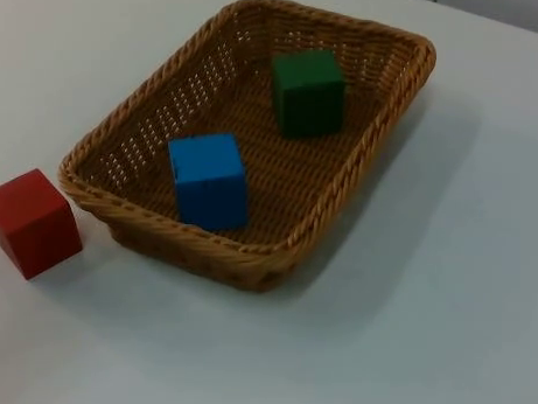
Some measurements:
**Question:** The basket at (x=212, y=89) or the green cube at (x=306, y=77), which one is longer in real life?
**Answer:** the basket

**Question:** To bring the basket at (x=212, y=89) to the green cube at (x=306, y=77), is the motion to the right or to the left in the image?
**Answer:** right

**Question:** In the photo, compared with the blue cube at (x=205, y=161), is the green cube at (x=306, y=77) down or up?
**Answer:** up

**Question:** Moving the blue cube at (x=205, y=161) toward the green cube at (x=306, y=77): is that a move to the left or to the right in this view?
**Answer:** right

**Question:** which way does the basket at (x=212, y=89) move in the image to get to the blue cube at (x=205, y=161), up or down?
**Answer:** down

